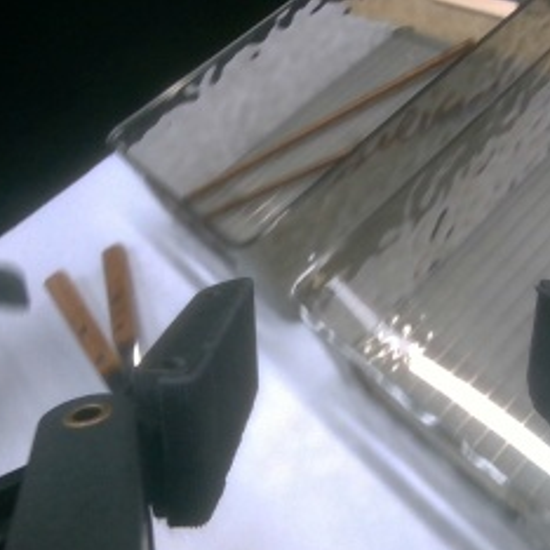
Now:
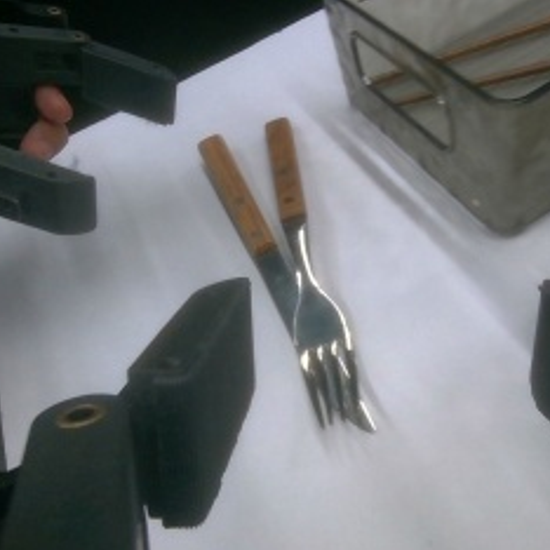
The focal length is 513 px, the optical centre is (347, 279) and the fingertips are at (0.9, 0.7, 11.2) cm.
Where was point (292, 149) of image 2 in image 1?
[126, 273]
